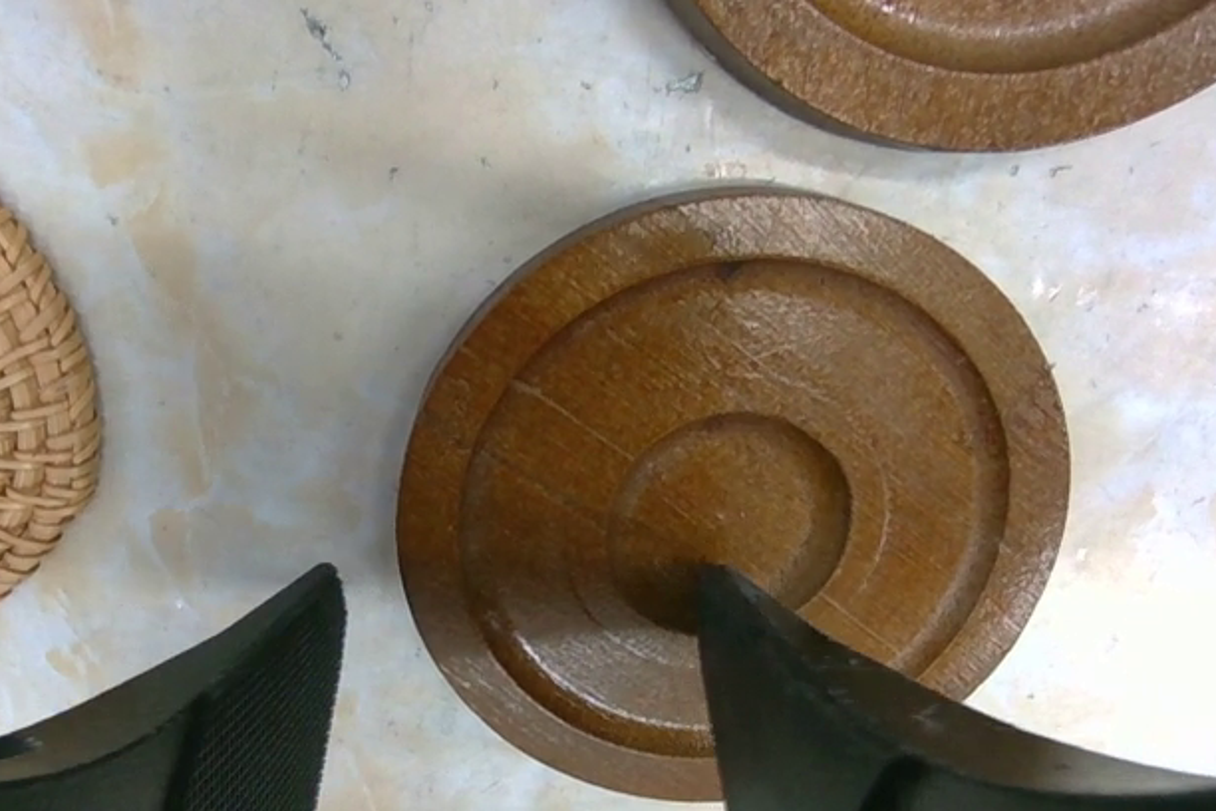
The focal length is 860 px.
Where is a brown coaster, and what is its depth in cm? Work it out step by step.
Location: (744, 388)
Opposite edges: (413, 611), (1039, 351)
Apparent span = √((1039 - 413)² + (611 - 351)²) = 678 px
Physical span ≈ 10.7 cm
Depth = focal length × physical span / apparent span = 860 × 10.7 / 678 = 13.6 cm
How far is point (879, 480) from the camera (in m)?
0.139
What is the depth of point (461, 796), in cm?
17.5
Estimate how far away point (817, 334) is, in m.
0.130
